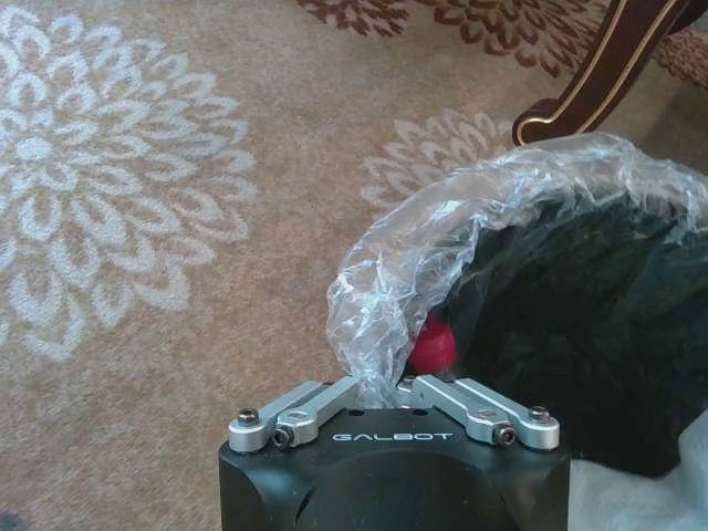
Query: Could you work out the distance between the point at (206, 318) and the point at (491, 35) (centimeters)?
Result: approx. 76.6 cm
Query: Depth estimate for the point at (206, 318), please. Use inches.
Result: approx. 16.4 in
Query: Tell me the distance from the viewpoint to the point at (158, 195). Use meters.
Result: approx. 0.465 m
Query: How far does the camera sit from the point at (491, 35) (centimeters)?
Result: approx. 83.3 cm
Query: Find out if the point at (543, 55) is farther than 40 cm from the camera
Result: yes
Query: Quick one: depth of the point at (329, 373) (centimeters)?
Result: approx. 42.5 cm
